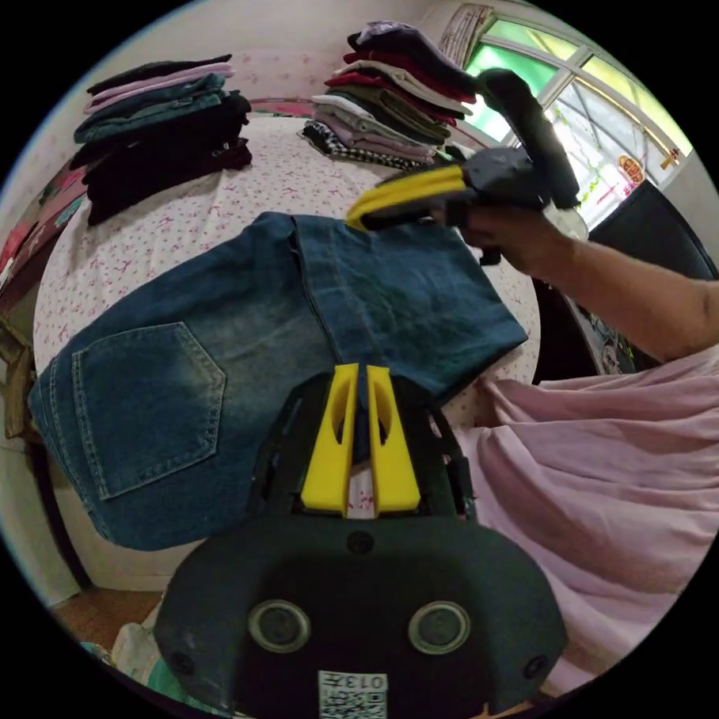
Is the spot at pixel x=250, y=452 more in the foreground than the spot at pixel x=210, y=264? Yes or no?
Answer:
Yes
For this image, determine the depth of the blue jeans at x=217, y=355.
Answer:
I'd estimate 205 millimetres.
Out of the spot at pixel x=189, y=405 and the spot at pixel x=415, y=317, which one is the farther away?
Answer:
That's the spot at pixel x=415, y=317.
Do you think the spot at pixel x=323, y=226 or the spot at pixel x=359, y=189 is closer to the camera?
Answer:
The spot at pixel x=323, y=226, it seems.
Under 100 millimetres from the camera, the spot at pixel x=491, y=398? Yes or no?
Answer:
No
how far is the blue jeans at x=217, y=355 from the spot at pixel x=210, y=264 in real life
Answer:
My estimate is 117 millimetres.
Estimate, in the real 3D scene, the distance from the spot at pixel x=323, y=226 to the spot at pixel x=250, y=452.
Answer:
I'd say 309 millimetres.
